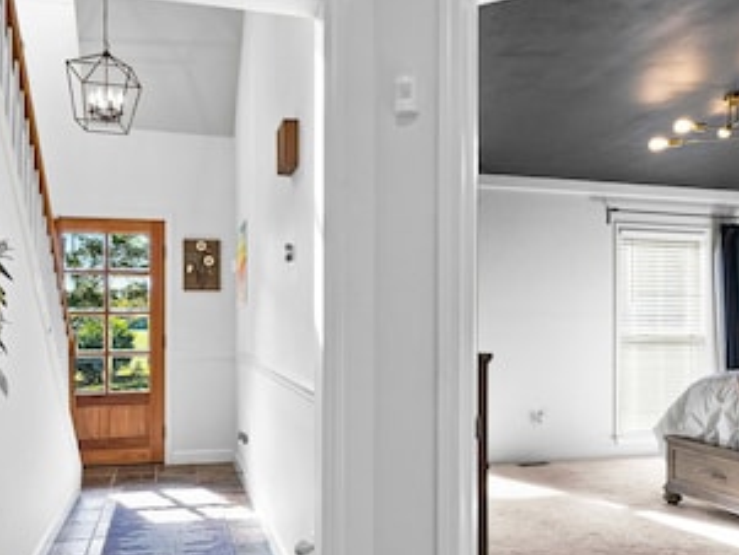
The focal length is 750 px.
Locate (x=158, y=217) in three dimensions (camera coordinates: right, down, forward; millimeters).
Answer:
(-1925, -532, 6786)

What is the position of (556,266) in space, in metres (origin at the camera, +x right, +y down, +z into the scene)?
(1.75, -0.09, 7.07)

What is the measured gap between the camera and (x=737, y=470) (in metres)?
4.58

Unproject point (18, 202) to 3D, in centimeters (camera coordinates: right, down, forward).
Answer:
(-156, -32, 330)

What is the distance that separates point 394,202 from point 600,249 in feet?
18.1

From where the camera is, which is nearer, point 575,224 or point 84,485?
point 84,485

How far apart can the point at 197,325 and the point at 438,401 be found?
5.06 m

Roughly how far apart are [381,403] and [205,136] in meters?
5.34

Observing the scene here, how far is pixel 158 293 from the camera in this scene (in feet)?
22.2

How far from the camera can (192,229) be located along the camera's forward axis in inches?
270

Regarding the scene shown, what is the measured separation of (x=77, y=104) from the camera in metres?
6.49

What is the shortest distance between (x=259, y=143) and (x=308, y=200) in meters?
1.90

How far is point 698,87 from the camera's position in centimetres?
438

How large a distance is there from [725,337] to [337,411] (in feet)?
21.3

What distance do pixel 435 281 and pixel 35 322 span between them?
2.36 meters

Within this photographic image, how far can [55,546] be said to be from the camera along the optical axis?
395 cm

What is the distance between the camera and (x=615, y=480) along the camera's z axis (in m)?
6.02

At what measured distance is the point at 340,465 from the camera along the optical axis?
82.3 inches

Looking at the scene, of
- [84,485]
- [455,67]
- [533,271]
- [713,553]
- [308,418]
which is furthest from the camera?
[533,271]

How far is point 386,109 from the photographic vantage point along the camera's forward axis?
2.16 meters

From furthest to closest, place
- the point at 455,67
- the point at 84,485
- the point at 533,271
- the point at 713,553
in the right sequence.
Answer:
1. the point at 533,271
2. the point at 84,485
3. the point at 713,553
4. the point at 455,67

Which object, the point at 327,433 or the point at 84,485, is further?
the point at 84,485
